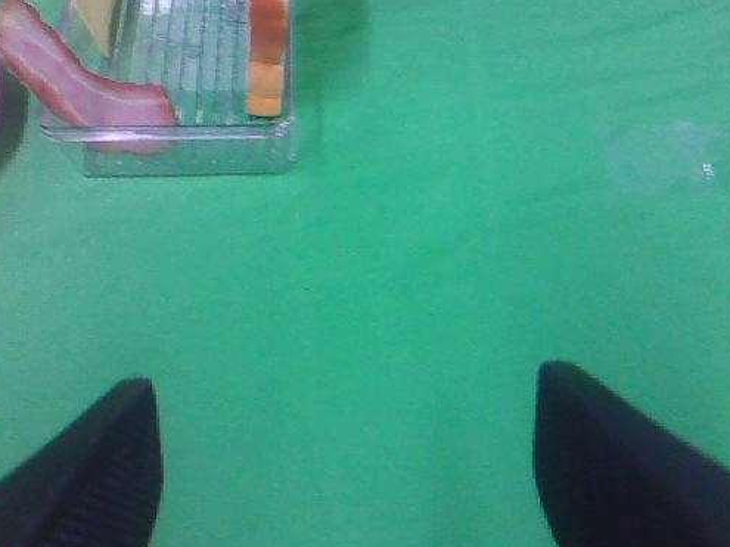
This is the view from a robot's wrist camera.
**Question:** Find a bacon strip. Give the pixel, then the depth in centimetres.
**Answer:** 71,80, 38.8 cm

